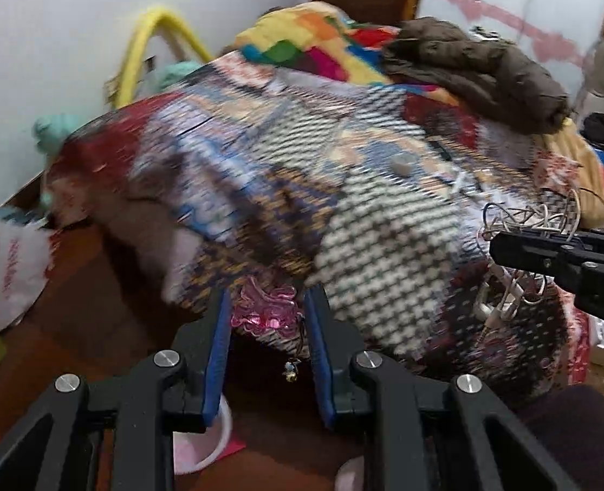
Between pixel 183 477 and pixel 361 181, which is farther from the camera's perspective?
pixel 183 477

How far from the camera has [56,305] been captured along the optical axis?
0.71m

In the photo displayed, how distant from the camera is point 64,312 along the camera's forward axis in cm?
70.9

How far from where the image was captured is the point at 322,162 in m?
0.52

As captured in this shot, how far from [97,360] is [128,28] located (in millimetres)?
1203

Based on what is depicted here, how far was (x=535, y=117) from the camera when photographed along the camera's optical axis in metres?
0.58

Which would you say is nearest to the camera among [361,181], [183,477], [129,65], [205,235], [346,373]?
[346,373]

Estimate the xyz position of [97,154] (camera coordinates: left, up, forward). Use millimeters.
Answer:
(321, 139, 438)

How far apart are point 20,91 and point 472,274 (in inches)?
49.34

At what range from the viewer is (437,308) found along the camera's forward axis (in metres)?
0.44

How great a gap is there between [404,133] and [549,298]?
42.4 cm

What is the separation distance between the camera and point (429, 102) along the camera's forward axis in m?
0.71

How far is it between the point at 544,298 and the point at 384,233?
0.947 ft

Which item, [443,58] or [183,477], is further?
[443,58]

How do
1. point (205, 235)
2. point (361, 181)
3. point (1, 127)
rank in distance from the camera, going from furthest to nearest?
point (1, 127)
point (361, 181)
point (205, 235)

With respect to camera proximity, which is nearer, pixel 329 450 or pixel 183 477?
pixel 183 477

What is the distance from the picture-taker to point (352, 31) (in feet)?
3.36

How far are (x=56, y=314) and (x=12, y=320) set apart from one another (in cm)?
13.9

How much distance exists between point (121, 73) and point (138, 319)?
3.158 ft

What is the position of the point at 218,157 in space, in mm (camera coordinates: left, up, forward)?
(112, 117, 424)

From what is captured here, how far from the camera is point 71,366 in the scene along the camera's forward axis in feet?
2.07

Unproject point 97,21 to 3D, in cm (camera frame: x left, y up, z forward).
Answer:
(72.3, 79.3, 81.6)

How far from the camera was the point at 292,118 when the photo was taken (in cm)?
59.1
